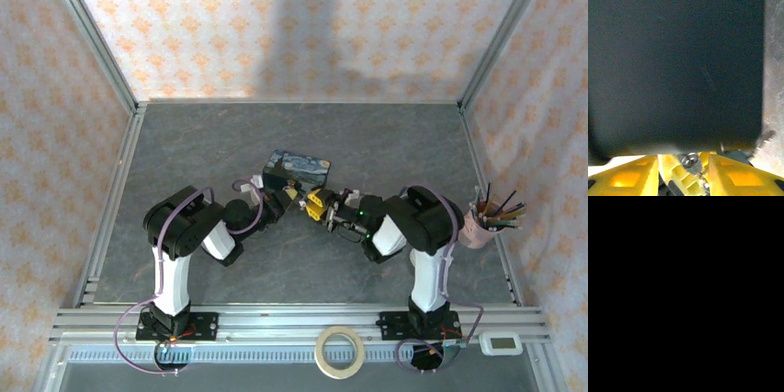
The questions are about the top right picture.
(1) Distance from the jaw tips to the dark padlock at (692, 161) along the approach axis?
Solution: 0.6 in
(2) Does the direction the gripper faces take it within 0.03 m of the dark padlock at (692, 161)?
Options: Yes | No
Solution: Yes
